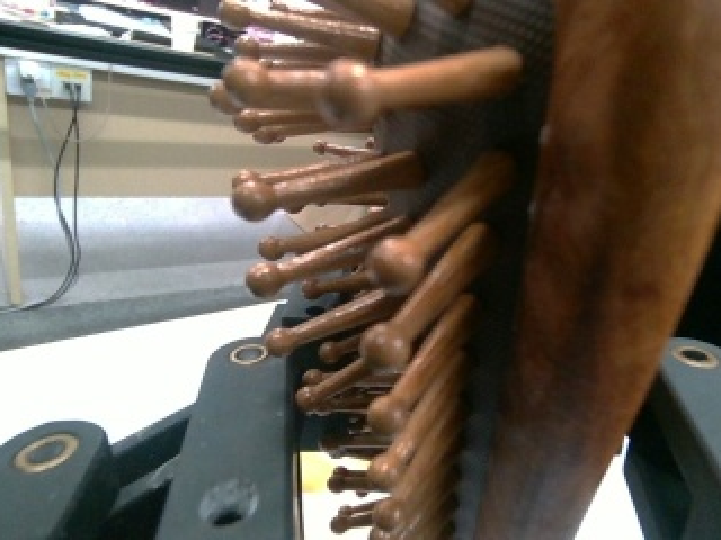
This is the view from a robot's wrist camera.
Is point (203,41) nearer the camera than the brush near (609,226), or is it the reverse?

The brush near (609,226)

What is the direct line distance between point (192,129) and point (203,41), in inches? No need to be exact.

11 in

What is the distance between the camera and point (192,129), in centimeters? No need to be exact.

147 cm

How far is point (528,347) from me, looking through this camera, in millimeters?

56 mm

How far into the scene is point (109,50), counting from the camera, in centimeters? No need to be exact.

91 cm

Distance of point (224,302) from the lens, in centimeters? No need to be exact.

168 cm

